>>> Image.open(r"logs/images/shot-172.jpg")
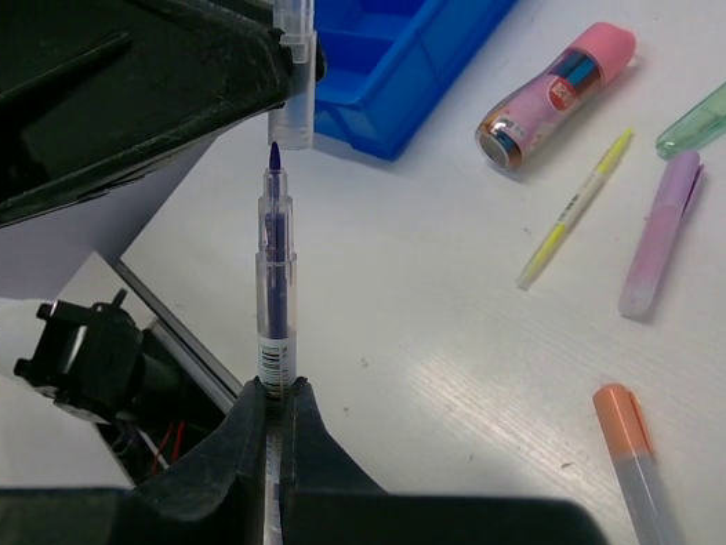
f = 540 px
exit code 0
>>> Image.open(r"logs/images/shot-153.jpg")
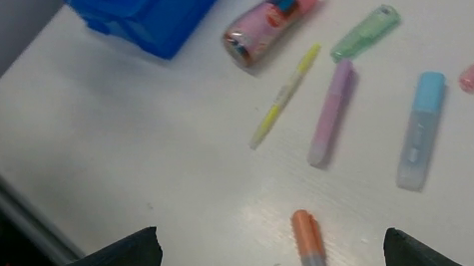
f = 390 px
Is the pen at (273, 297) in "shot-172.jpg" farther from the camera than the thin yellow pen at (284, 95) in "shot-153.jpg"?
No.
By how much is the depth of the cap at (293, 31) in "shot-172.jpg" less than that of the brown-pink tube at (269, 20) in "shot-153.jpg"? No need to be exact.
32 centimeters.
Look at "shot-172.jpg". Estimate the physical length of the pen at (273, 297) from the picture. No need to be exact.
6 centimeters.
